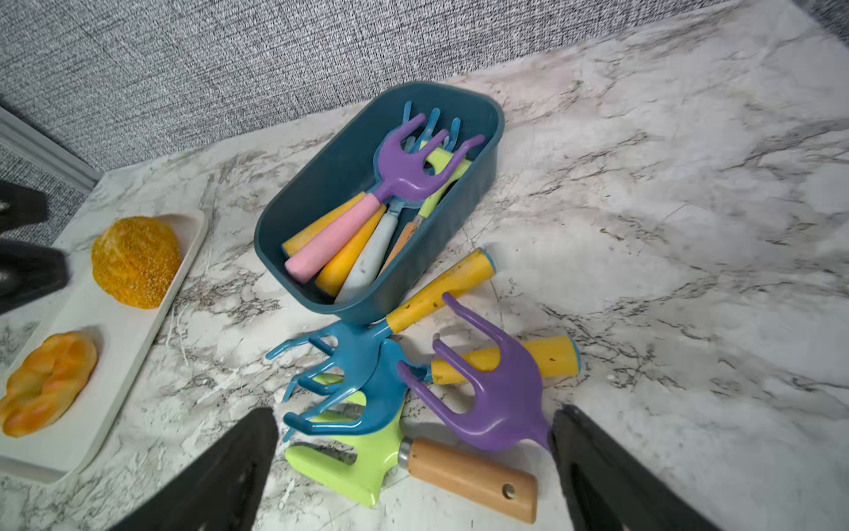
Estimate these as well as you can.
Operator: Would denying that the loose purple rake @ x=500, y=395 is to the left of the green rake @ x=367, y=464 be a mistake?
Robot: no
Operator: After rotating the photo 90 degrees clockwise, is the green rake @ x=367, y=464 higher or lower than the loose purple rake @ x=500, y=395?
Robot: higher
